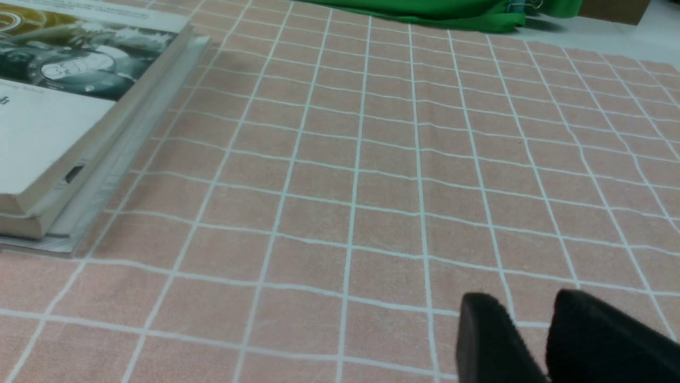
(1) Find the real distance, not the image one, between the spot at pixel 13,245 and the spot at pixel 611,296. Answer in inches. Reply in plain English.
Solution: 14.0 in
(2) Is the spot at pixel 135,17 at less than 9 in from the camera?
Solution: no
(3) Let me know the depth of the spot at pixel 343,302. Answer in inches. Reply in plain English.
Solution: 10.8 in or so.
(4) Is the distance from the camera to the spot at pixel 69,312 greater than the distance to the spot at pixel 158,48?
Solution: no
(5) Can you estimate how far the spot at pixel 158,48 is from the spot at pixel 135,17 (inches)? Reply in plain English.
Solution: 2.9 in or so.
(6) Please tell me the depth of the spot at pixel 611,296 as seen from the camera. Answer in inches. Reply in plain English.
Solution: 12.0 in.
